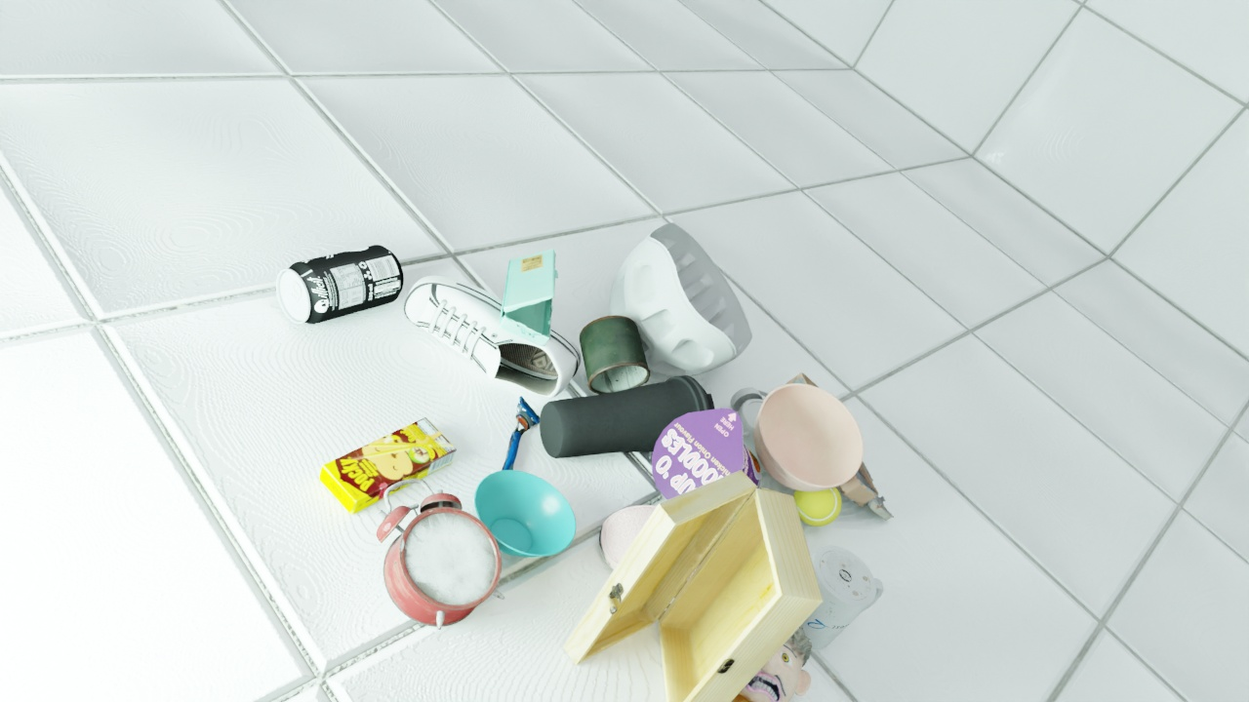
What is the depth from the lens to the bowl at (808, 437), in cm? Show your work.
Opposite edges: (753, 437), (862, 437)
Real span across the view ~ 14.5 cm
Span in the image = 862 - 753 = 109 px
Focal length ~ 900 px
Depth = focal length * real span / span in the image = 900 * 14.5 / 109 = 119.7 cm
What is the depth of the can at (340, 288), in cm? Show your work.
Opposite edges: (278, 299), (402, 270)
Real span across the view ~ 16.4 cm
Span in the image = sqrt((402 - 278)**2 + (299 - 270)**2) = 127 px
Depth = focal length * real span / span in the image = 900 * 16.4 / 127 = 116.2 cm
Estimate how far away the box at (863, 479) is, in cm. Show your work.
Opposite edges: (800, 374), (878, 517)
Real span across the view ~ 24.2 cm
Span in the image = sqrt((878 - 800)**2 + (517 - 374)**2) = 163 px
Depth = focal length * real span / span in the image = 900 * 24.2 / 163 = 133.6 cm
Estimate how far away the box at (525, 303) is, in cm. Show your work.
Opposite edges: (545, 250), (535, 344)
Real span across the view ~ 12.4 cm
Span in the image = sqrt((545 - 535)**2 + (344 - 250)**2) = 95 px
Depth = focal length * real span / span in the image = 900 * 12.4 / 95 = 117.5 cm
